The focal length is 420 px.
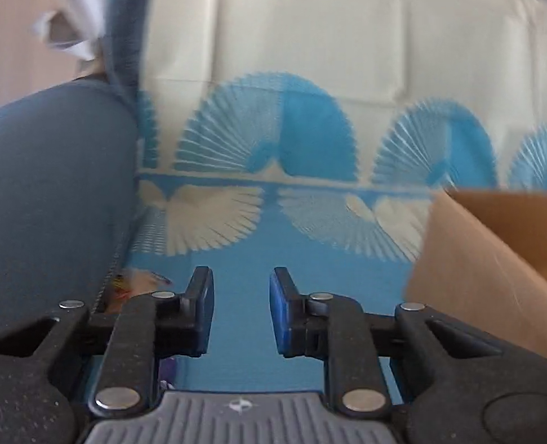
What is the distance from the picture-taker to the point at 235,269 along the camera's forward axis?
18.27 inches

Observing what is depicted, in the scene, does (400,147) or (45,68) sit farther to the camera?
(45,68)

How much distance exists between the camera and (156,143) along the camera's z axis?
56.9 cm

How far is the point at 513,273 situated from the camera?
0.886 feet

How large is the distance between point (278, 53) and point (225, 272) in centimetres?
33.9

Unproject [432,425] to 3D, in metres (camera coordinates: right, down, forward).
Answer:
(0.025, 0.032, 0.057)

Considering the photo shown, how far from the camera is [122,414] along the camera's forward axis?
0.059 metres

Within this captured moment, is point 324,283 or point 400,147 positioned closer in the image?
point 324,283

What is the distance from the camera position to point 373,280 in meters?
0.474

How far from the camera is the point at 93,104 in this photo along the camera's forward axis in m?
0.466

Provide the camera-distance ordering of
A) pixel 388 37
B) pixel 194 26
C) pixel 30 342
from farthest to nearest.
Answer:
pixel 388 37 → pixel 194 26 → pixel 30 342

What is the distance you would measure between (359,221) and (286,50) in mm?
276

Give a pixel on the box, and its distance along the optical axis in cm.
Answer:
(499, 261), 28.8 cm

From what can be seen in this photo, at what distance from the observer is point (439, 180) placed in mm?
672

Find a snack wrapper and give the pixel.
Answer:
(138,287)

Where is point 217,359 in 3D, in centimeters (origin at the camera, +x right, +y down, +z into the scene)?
(-4.5, 11.6, 33.4)

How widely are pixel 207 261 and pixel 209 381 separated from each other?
18.2 centimetres

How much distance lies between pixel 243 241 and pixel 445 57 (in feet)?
1.543

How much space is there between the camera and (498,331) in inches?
11.07
